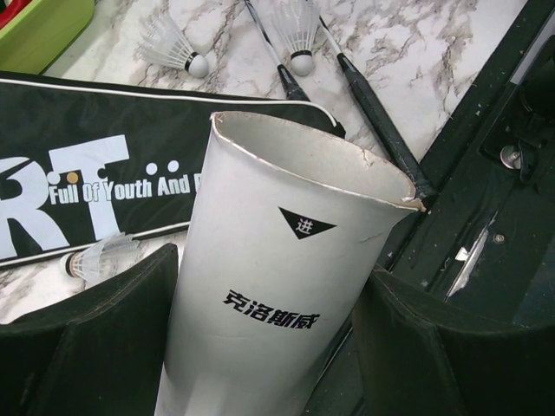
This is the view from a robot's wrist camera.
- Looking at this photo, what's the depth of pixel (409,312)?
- That's 3.2 inches.
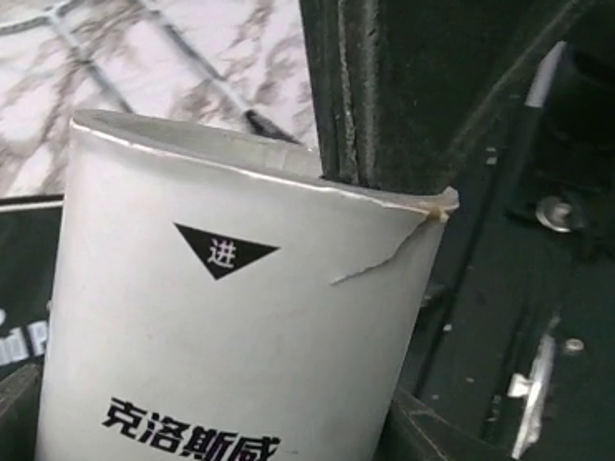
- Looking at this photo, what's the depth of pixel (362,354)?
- That's 3.9 inches.
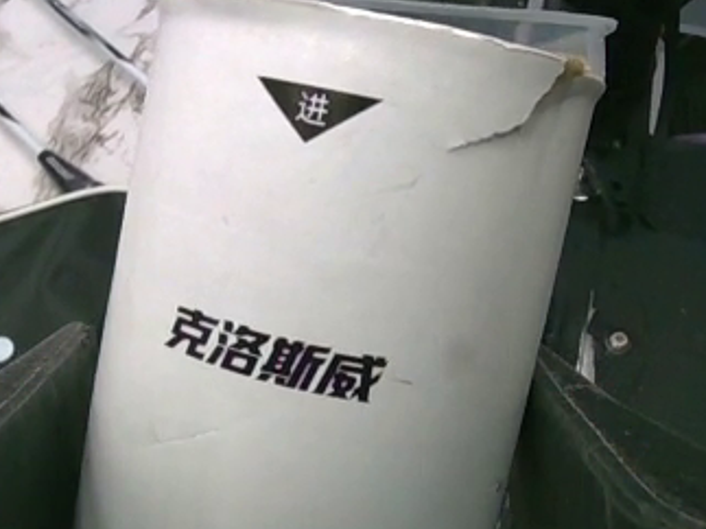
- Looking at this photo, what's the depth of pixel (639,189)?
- That's 17.8 inches.
